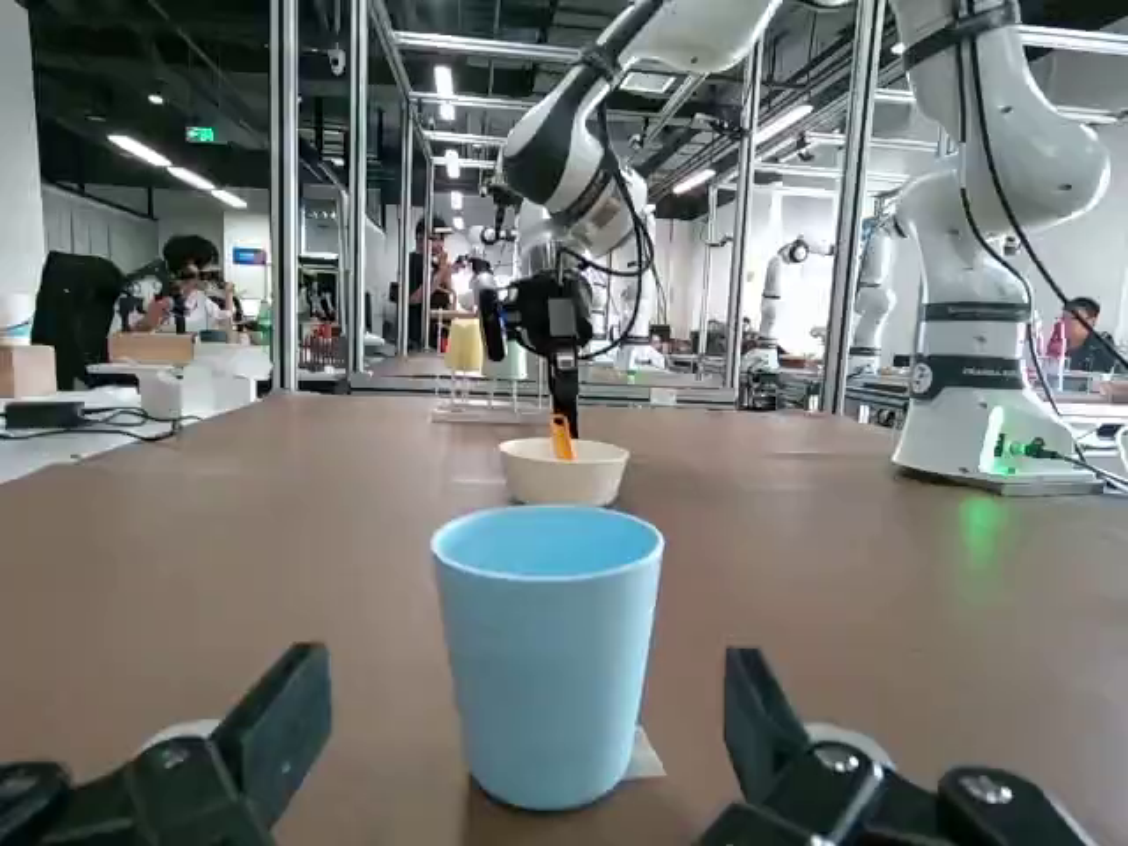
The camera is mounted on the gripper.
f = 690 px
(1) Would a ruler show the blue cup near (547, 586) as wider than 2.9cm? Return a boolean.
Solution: True
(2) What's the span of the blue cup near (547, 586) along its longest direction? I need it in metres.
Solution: 0.103m
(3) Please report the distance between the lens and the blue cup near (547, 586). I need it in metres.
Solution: 0.192m
